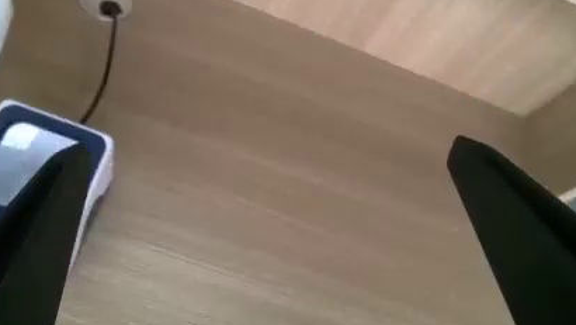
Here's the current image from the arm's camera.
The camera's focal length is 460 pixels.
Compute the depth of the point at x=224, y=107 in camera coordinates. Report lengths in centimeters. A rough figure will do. Roughly 50 cm.
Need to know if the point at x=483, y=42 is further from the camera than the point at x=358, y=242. Yes.
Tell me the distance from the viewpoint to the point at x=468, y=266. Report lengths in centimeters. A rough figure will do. Roughly 53 cm.
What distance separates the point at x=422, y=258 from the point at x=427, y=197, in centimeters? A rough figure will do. Roughly 8 cm.
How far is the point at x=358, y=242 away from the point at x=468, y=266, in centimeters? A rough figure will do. Roughly 14 cm.
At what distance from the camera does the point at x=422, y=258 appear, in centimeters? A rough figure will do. Roughly 51 cm.
